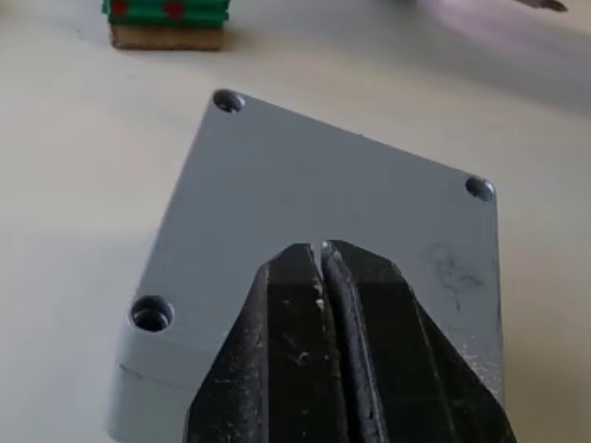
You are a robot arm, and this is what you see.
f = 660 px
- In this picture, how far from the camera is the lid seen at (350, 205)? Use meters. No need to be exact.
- 0.15 m.
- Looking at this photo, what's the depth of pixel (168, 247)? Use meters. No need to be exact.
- 0.13 m.
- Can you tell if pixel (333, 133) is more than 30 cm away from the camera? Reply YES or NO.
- NO.
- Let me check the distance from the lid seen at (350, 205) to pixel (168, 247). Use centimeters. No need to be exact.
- 4 cm.
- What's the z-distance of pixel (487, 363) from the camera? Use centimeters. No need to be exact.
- 13 cm.
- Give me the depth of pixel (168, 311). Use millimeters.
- 121 mm.
